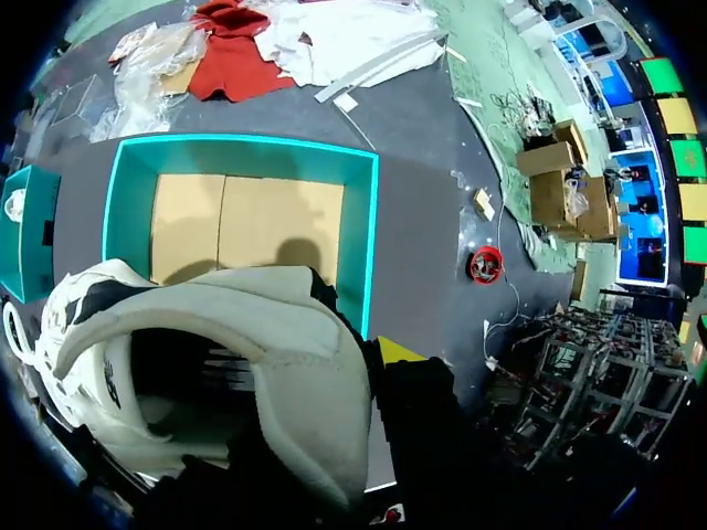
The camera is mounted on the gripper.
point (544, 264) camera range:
1.84m.
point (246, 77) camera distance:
0.96m.
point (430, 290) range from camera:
0.49m.
